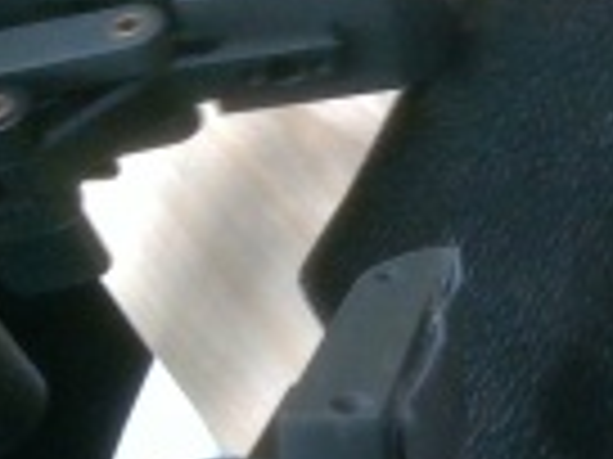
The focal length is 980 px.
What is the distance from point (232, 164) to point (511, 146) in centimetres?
11.8

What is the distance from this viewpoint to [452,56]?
0.521ft

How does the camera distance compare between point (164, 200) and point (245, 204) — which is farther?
point (164, 200)

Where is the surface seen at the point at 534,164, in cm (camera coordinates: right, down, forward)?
(3.2, -0.9, 13.6)

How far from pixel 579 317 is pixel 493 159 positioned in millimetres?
33

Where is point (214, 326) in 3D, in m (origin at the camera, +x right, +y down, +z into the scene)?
(-0.020, 0.023, 0.240)

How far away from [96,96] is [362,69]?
39 mm

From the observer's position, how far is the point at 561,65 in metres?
0.136

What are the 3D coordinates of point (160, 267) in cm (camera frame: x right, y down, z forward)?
(-3.5, 1.0, 26.8)

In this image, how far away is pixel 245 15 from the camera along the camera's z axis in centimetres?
15.7

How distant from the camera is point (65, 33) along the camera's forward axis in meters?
0.159

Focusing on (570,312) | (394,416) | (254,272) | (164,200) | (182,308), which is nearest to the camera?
(394,416)

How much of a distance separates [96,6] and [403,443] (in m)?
0.126

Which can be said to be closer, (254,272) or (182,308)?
(254,272)

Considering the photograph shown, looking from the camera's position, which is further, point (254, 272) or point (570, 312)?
point (254, 272)

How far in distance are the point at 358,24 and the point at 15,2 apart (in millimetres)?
63

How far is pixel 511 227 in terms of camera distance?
0.136 m

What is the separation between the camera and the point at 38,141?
6.05 inches

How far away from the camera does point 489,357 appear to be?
0.418 feet

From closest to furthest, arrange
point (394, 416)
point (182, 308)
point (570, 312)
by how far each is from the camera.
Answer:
point (394, 416) < point (570, 312) < point (182, 308)

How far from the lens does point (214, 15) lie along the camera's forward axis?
15.7cm

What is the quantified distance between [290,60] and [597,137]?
58 millimetres

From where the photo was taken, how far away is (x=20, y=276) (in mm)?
179
